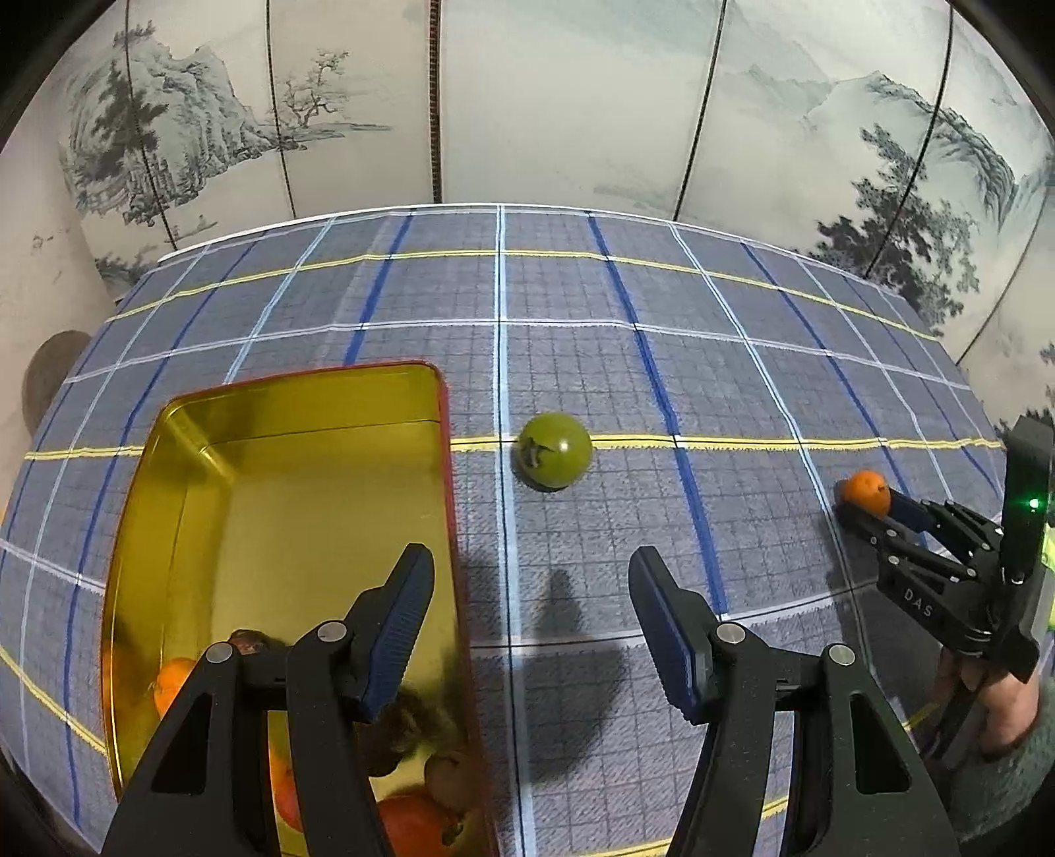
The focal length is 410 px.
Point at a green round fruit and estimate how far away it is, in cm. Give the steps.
Pixel: (554, 447)
Opposite edges: (525, 478), (580, 423)
Size in the image = sqrt((580 - 525)^2 + (478 - 423)^2) = 78 px
Real size: about 3.8 cm
Depth = focal length * real size / size in the image = 410 * 3.8 / 78 = 20.0 cm
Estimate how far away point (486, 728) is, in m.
0.14
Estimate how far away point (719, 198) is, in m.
0.65
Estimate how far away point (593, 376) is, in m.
0.26
